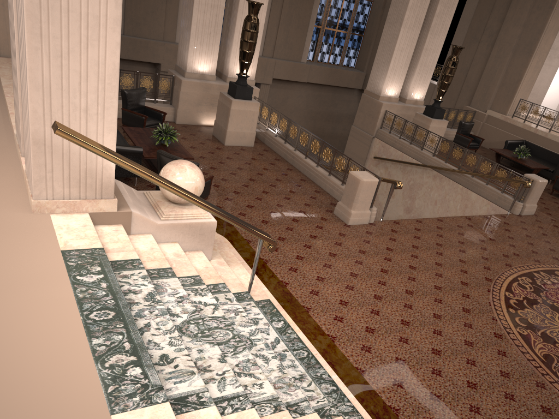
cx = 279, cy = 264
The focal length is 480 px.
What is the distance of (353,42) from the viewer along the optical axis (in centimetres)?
2073

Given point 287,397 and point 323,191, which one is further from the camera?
point 323,191

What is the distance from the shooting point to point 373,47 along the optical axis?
20548mm

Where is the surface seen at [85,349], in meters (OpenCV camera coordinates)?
(-1.23, 0.54, 3.05)

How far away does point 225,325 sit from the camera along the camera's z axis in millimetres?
4171

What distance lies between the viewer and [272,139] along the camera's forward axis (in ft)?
35.4

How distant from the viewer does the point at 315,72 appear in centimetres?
1959

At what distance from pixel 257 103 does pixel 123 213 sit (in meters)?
6.28

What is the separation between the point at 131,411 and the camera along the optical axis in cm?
272

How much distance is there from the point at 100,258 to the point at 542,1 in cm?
1602

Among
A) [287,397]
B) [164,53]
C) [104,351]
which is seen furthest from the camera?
[164,53]

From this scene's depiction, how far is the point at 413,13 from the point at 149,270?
38.4 feet

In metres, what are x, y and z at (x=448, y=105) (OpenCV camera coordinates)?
(6.17, -5.81, 17.56)

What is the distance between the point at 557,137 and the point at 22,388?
15571mm

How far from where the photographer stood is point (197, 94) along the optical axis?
35.5 ft

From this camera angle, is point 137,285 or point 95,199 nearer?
point 137,285

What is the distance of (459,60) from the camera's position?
670 inches

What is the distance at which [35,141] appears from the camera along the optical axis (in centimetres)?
404

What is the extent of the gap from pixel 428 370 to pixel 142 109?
25.2ft

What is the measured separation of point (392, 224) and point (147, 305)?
5728 mm

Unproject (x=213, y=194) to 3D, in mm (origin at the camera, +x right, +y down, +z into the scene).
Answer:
(-1092, -1166, 7983)

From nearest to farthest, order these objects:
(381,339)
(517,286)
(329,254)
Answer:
1. (381,339)
2. (329,254)
3. (517,286)
